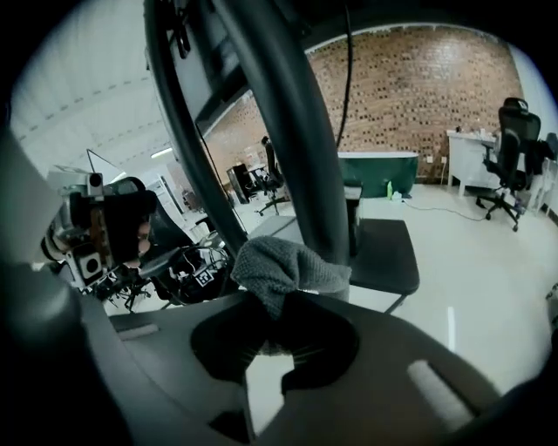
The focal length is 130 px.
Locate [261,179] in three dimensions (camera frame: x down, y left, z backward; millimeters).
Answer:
(-729, 286, -2131)

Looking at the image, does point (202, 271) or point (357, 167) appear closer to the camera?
point (202, 271)

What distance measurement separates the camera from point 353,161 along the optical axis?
1469 millimetres

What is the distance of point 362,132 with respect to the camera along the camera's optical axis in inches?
65.36

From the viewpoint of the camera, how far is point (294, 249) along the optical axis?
0.099 m

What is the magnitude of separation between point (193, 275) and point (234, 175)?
321.2 cm

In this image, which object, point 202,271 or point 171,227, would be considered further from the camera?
point 171,227

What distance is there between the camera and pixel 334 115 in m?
1.709

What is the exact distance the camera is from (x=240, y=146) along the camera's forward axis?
302.4 cm

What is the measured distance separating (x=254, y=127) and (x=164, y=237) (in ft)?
9.359

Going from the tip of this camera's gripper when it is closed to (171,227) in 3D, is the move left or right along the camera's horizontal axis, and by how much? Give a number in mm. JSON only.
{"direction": "left", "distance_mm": 726}

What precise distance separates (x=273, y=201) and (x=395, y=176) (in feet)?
6.684

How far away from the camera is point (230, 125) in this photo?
280.5cm

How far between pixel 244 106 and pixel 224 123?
2.878 ft

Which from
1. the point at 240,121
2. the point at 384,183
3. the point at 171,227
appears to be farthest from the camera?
the point at 240,121

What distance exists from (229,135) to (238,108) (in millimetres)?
774

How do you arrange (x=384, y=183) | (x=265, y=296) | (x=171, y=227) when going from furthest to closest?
(x=384, y=183) → (x=171, y=227) → (x=265, y=296)

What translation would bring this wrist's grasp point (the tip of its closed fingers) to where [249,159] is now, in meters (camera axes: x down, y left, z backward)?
(-1.631, 0.729, -2.980)

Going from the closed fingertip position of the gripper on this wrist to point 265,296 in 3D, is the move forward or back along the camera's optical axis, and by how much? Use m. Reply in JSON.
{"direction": "back", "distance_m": 0.021}

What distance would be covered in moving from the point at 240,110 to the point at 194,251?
130.03 inches

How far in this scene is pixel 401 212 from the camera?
1.163 metres

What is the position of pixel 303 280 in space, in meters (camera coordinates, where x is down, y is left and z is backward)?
(0.047, -0.020, -0.100)

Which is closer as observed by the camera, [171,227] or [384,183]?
[171,227]

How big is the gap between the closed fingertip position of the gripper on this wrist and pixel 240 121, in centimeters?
358.6

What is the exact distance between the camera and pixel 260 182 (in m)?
2.125

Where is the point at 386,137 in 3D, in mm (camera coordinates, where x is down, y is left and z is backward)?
(-1317, -1656, -1479)

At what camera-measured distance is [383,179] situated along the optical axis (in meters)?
1.412
